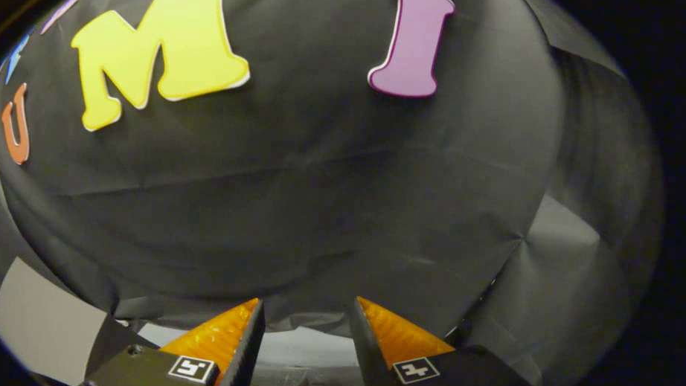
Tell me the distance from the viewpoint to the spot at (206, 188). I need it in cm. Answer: Roughly 40.2 cm.
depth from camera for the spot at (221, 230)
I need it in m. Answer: Roughly 0.458 m.
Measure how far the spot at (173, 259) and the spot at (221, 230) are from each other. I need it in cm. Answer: Roughly 19.3 cm.
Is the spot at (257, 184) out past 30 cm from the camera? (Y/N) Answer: Y.
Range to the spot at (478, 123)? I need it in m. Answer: Roughly 0.386 m.
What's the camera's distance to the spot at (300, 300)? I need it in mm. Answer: Roughly 583 mm.
